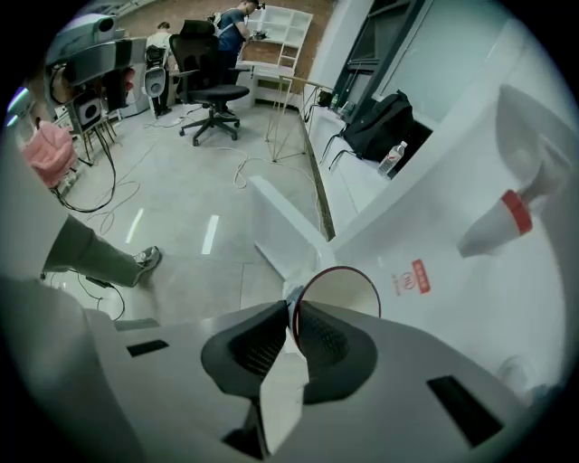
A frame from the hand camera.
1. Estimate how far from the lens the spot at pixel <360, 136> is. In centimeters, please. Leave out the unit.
76.0
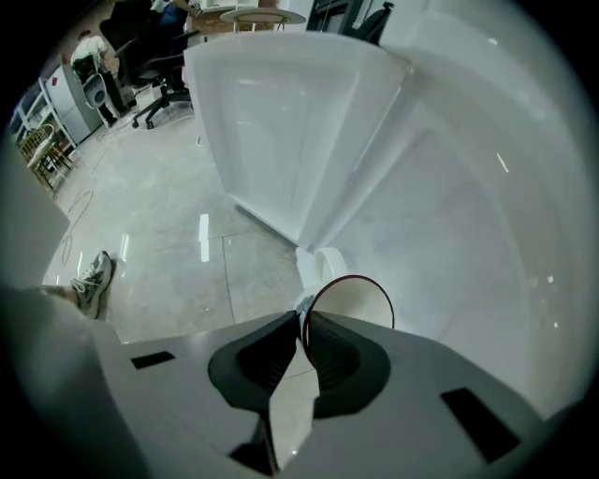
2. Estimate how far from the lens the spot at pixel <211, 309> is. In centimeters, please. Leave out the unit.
29.4
